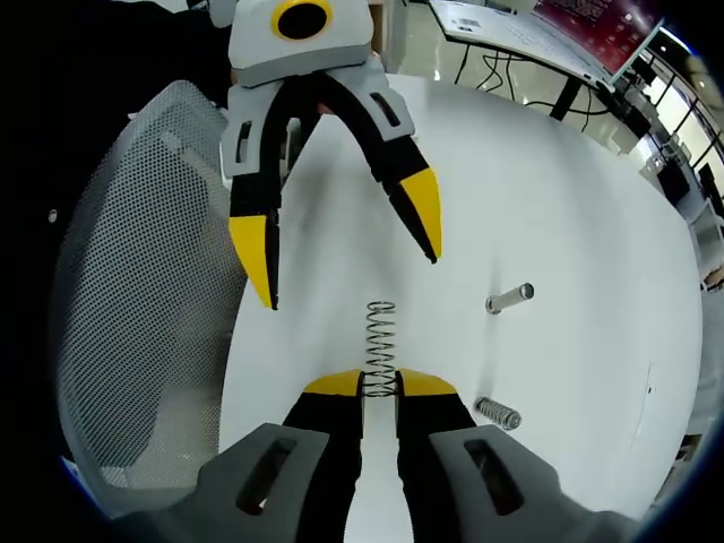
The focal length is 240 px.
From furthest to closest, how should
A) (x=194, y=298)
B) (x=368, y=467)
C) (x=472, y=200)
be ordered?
1. (x=472, y=200)
2. (x=194, y=298)
3. (x=368, y=467)

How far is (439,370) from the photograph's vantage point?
0.177 meters

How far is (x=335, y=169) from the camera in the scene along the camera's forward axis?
0.248m

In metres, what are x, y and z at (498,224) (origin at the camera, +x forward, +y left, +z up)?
(0.220, -0.131, 0.045)

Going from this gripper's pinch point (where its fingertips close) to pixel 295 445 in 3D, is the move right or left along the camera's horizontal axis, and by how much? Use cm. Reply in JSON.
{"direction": "left", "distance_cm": 2.4}

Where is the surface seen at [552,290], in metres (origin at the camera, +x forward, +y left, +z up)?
(0.194, -0.187, -0.023)

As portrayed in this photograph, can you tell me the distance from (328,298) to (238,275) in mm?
120

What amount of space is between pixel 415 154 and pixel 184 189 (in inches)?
7.98

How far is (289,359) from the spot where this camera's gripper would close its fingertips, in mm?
95

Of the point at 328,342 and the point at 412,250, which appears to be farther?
the point at 412,250

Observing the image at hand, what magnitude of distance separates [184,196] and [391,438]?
0.919 feet

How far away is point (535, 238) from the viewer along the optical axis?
0.702 ft

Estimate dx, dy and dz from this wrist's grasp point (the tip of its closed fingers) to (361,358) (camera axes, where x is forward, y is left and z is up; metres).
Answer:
(0.058, 0.012, -0.011)

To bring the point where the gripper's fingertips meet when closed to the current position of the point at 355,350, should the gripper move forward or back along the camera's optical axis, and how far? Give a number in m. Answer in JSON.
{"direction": "forward", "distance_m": 0.060}

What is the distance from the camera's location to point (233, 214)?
4.07 inches

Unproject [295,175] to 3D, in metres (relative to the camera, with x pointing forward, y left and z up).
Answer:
(0.248, 0.085, 0.104)

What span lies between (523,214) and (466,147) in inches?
4.30

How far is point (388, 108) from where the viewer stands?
11.3 cm

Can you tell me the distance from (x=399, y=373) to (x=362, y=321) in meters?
0.088

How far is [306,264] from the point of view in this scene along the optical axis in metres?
0.212

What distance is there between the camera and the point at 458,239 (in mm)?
215

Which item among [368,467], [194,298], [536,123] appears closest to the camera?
[368,467]

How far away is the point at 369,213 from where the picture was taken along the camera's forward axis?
22.7 centimetres

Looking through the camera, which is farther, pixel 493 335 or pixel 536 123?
pixel 536 123

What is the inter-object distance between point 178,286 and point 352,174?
0.213 meters

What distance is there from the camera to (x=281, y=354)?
185 millimetres

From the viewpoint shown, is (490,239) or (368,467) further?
(490,239)
